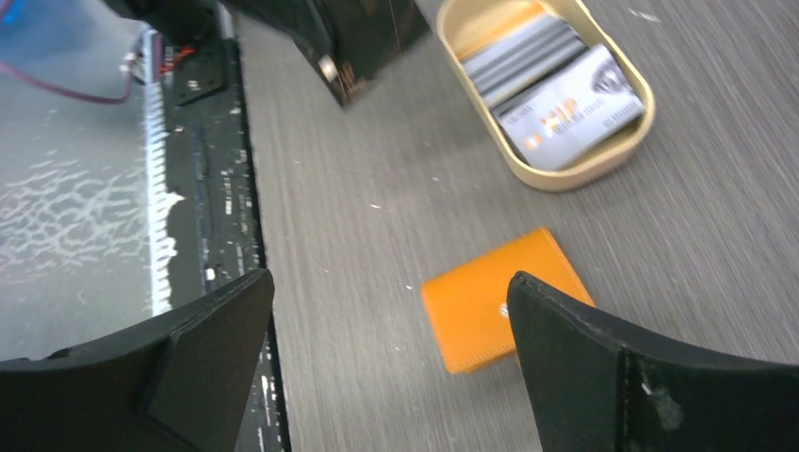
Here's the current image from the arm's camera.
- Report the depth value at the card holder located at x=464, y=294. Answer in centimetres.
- 29.1 centimetres
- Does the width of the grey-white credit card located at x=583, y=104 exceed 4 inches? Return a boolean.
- false
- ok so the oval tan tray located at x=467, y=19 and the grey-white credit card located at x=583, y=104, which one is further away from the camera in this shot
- the oval tan tray
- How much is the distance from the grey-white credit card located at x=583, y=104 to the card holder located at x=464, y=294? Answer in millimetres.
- 158 millimetres
